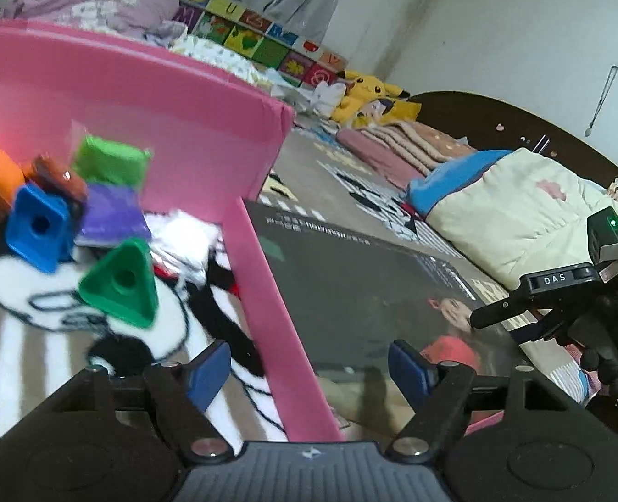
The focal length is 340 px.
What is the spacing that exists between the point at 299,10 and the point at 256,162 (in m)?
1.735

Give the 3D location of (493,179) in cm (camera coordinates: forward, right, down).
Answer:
(73.5, 44.5, -17.6)

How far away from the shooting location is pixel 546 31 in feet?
3.758

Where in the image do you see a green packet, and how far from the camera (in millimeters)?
(109,162), 186 millimeters

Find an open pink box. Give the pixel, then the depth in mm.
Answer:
(129, 94), 180 mm

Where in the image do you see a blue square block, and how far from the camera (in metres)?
(38, 229), 0.141 metres

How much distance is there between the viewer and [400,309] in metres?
0.239

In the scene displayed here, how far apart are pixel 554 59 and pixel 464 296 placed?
1597 millimetres

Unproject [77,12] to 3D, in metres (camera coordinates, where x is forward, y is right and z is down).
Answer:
(0.722, -0.755, -0.793)

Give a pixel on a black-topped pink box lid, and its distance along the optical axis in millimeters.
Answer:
[373, 279], 257 millimeters

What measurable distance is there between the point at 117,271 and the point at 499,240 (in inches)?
26.48

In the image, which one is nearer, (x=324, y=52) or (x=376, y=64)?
(x=324, y=52)

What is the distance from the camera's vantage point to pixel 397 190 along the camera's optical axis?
91.3 cm

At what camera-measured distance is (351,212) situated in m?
0.503

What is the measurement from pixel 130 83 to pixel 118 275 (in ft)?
0.399

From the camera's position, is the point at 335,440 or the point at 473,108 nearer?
the point at 335,440

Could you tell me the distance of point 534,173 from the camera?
743 millimetres

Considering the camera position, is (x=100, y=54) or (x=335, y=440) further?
(x=100, y=54)

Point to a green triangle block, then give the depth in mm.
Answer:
[121, 286], 150 mm

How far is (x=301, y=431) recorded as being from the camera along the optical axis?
137mm

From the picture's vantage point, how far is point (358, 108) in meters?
1.711

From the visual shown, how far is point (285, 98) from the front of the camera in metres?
1.419
